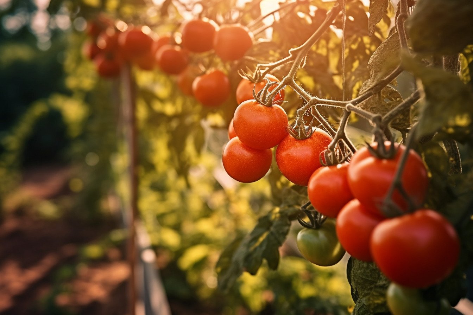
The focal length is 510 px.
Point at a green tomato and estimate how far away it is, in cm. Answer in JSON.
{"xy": [320, 244], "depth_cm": 48.0}
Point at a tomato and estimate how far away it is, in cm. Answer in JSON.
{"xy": [416, 248], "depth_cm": 33.6}
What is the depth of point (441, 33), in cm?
36.4
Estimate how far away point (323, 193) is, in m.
0.398
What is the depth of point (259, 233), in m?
0.565
